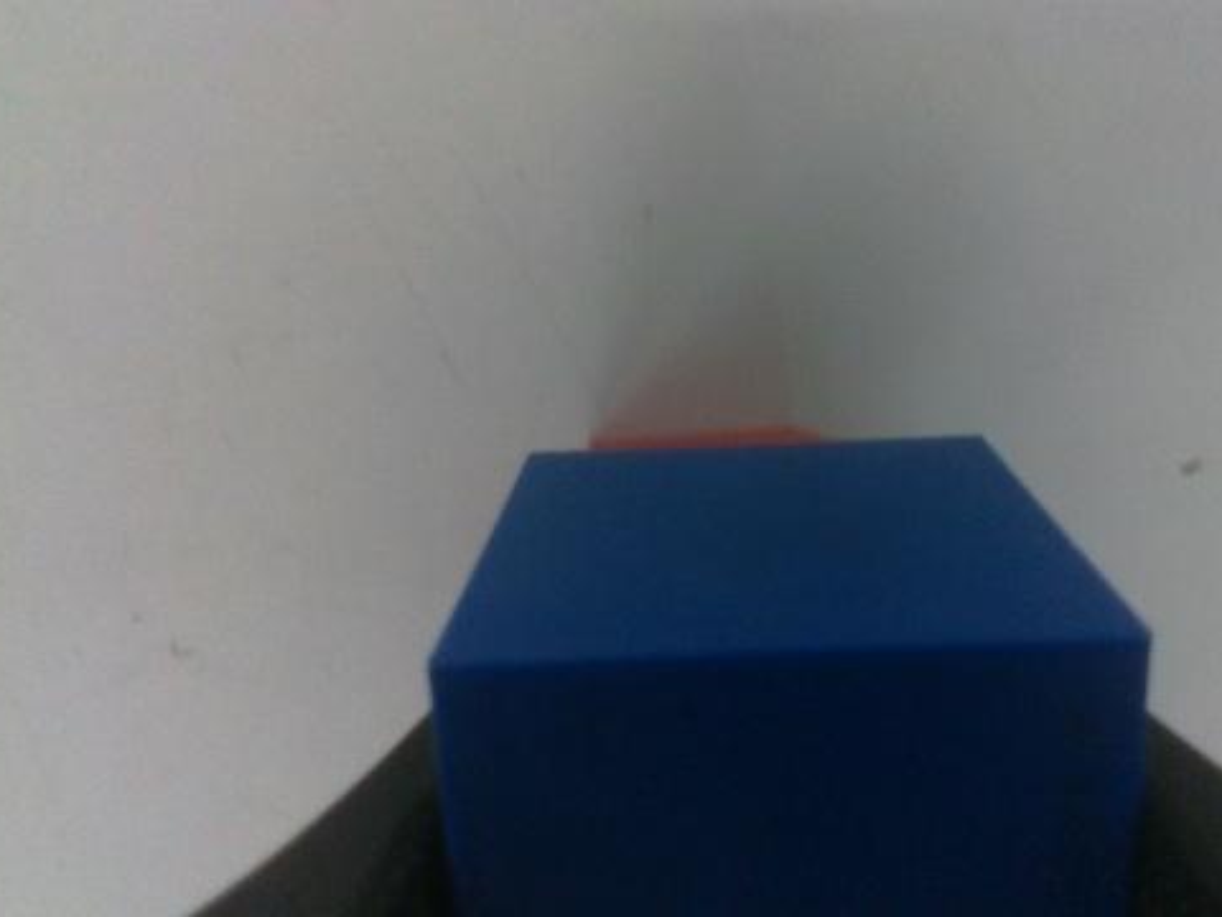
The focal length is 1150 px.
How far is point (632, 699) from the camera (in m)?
0.10
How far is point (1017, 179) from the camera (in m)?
0.27
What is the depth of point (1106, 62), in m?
0.27
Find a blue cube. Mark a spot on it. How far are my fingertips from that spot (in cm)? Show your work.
Where the fingertips would meet: at (776, 759), depth: about 11.9 cm
Blue cube: at (793, 653), depth: about 10.2 cm
Forward = object depth - fingertip depth = 10.2 - 11.9 = -1.7 cm
Right of the fingertips: about 0.1 cm
Down from the fingertips: about -1.4 cm
Straight-line distance = sqrt(forward^2 + right^2 + down^2) = sqrt((-1.7)^2 + 0.1^2 + (-1.4)^2) = 2.2 cm
